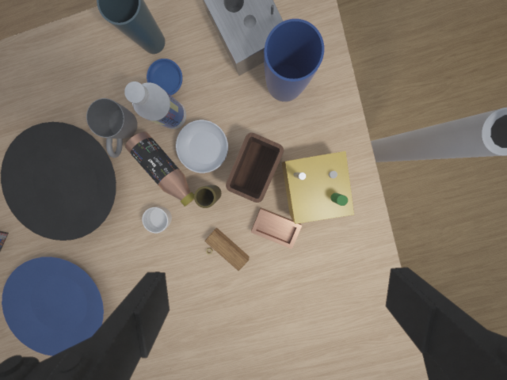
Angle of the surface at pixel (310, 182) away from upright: 90 deg
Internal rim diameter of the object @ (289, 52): 7.9 cm
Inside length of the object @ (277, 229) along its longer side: 7.5 cm
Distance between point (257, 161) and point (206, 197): 12.9 cm
